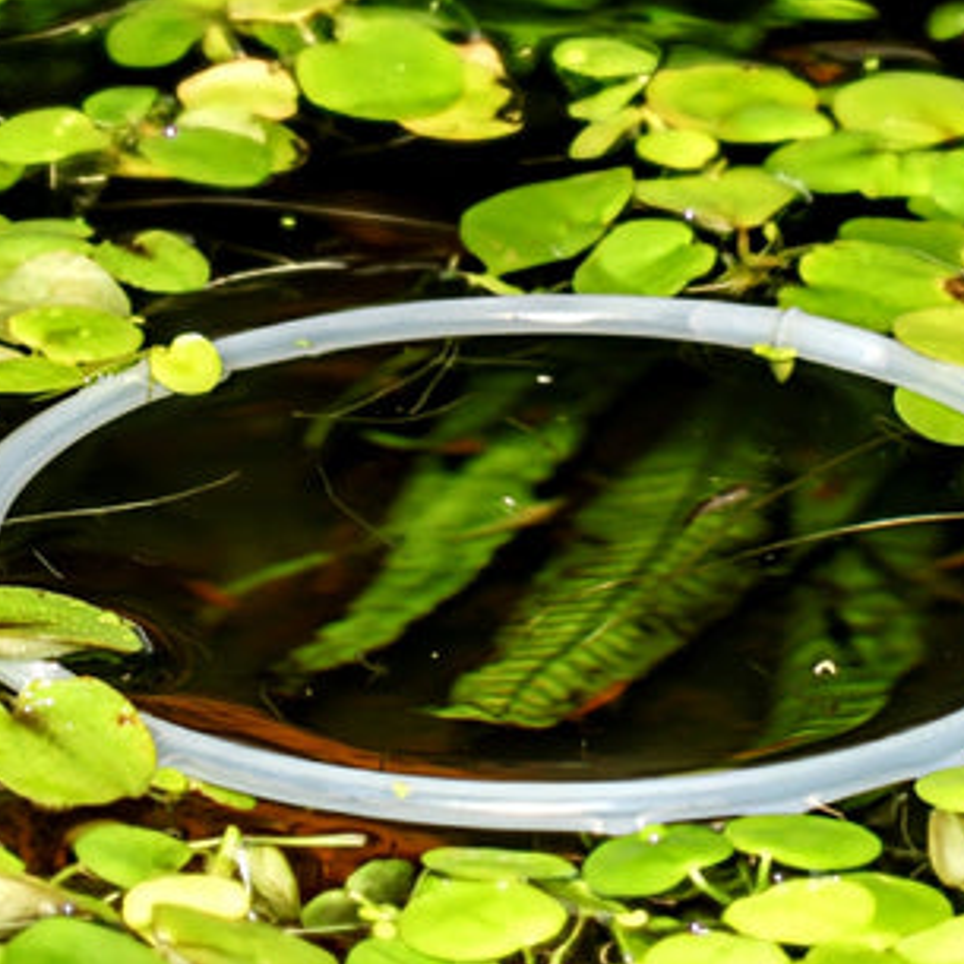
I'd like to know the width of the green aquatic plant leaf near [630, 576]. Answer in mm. ~21 mm.
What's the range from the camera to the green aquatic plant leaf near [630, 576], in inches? ~18.7 in.
